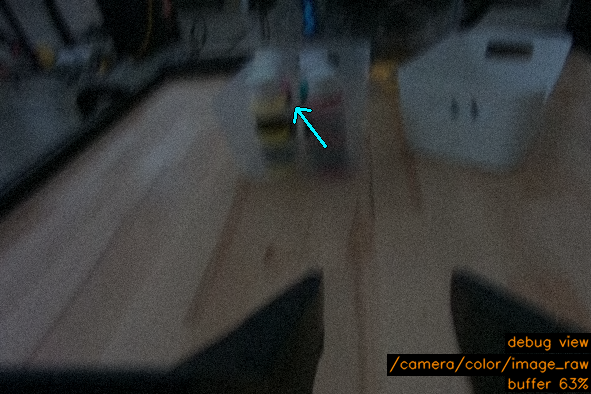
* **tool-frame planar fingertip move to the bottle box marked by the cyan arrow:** 6.1 cm left, 3.1 cm up
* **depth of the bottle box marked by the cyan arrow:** 33.9 cm
